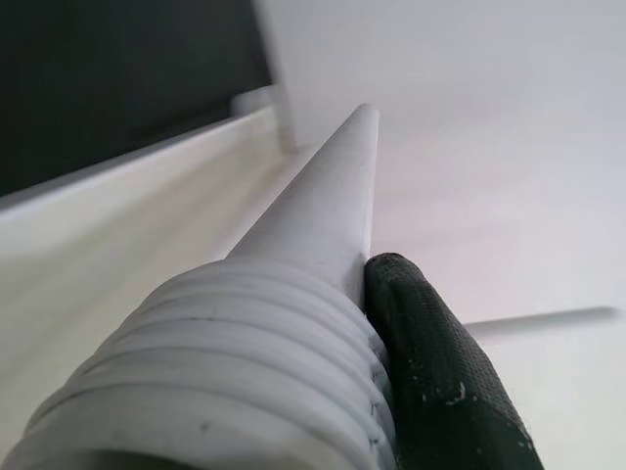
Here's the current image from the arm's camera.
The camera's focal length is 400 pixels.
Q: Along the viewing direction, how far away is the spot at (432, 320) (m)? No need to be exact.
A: about 0.07 meters
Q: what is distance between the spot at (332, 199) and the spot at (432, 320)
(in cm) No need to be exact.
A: about 5 centimeters
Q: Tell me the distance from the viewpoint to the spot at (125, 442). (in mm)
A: about 52 millimeters
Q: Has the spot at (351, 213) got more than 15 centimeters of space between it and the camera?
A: no
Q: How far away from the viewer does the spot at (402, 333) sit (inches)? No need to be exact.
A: about 3 inches
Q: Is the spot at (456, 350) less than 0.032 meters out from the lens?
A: no
